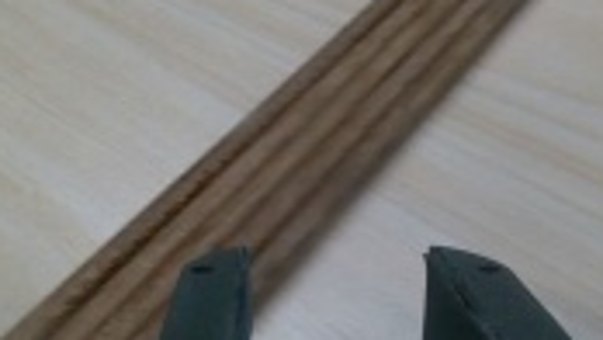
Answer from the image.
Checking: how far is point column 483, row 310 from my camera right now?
81 millimetres

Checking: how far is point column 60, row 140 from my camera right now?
169 millimetres

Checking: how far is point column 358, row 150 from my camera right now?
155 millimetres

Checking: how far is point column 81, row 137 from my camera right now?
169 millimetres

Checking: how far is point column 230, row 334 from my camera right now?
77 millimetres

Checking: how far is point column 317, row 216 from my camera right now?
147 millimetres

